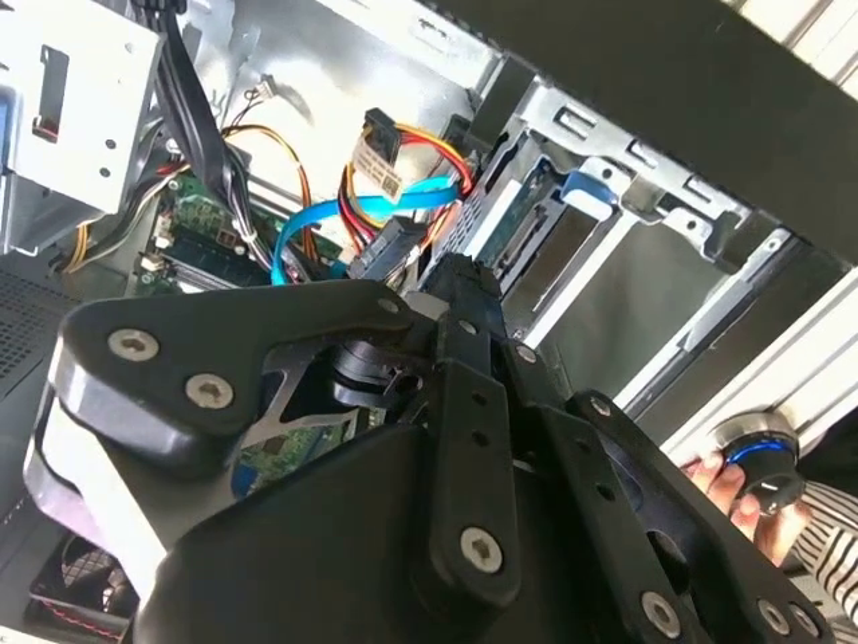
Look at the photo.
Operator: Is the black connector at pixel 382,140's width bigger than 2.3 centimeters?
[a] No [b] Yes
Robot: a
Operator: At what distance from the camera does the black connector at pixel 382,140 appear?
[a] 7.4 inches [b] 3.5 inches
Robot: a
